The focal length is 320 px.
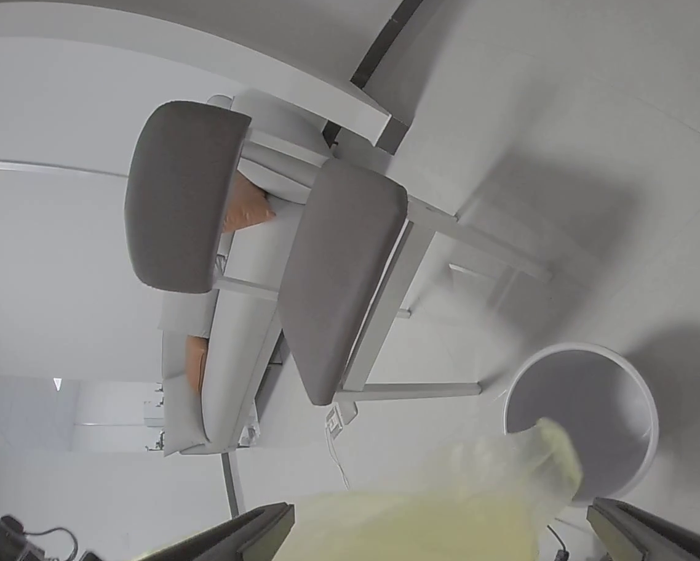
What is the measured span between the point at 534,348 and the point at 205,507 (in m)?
3.826

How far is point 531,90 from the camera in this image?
0.763 metres

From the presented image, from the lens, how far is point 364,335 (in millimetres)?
508

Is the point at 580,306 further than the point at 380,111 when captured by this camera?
No

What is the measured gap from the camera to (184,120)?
583 millimetres

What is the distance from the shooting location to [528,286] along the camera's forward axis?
0.663 metres

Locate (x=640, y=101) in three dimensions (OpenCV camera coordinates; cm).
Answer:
(59.0, -44.0, 48.5)

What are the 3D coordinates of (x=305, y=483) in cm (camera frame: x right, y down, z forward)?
(-29.6, 107.8, 154.7)

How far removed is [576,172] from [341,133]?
1539 millimetres

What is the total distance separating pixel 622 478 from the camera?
269mm

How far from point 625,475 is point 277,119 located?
5.763 feet

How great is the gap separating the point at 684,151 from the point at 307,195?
117.1cm

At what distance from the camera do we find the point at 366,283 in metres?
0.438

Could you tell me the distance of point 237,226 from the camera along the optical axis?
1210mm

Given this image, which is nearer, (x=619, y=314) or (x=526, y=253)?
(x=619, y=314)

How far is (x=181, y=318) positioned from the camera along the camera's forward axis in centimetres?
217.3

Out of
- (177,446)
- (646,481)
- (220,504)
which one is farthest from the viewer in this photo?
(220,504)

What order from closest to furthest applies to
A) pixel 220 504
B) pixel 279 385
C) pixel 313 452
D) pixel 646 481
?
pixel 646 481 → pixel 313 452 → pixel 279 385 → pixel 220 504

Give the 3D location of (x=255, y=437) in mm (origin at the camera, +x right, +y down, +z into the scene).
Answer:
(-836, 1243, 2464)

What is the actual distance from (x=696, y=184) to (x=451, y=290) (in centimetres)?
65.6

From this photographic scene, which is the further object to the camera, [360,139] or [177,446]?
[177,446]

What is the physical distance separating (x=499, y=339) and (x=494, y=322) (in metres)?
0.045

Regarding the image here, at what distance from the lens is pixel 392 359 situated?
1064 mm
